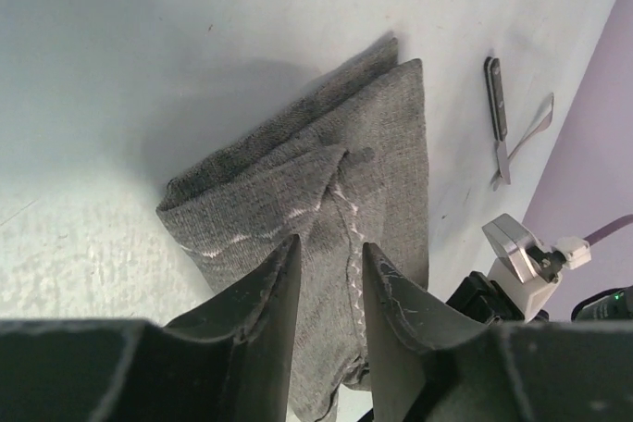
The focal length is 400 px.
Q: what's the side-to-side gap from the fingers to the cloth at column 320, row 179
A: left 4 millimetres
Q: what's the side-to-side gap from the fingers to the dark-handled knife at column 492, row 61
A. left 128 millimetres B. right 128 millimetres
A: B
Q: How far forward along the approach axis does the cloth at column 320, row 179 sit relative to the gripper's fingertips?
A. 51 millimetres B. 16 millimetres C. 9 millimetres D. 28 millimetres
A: D
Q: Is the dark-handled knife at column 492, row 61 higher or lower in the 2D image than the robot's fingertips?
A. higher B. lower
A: A
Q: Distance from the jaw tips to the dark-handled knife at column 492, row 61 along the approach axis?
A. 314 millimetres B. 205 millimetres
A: B
